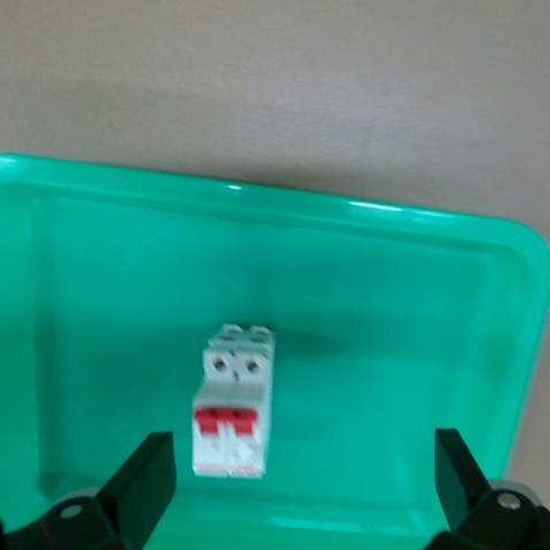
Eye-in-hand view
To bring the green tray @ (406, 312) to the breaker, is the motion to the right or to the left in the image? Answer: left
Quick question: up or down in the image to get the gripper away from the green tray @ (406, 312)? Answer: down
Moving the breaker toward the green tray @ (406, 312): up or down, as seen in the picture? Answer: up
